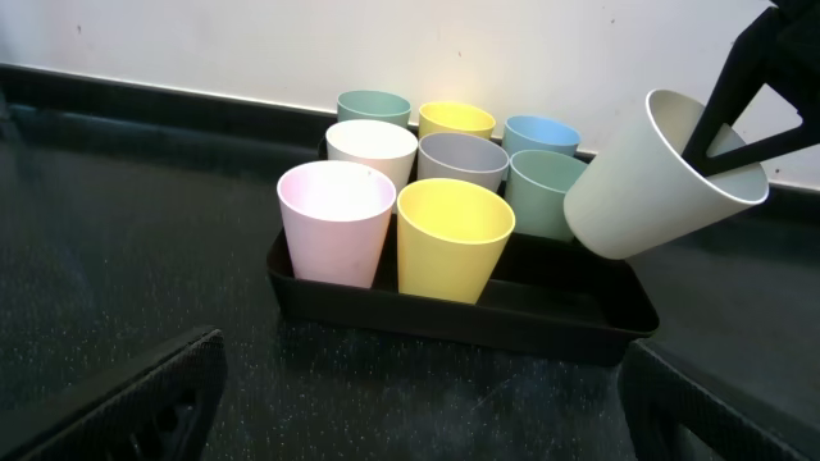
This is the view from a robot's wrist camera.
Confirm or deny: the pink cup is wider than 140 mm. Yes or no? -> no
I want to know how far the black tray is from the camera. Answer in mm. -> 330
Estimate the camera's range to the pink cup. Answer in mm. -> 298
